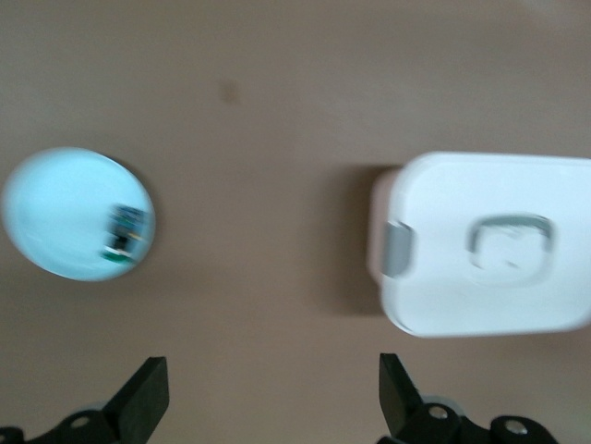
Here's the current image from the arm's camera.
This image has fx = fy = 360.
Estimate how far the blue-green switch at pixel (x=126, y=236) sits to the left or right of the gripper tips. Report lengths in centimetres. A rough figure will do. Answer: Close to 23 centimetres to the left.
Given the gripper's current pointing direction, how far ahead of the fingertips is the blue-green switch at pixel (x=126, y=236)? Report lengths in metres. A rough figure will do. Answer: Around 0.34 metres forward.
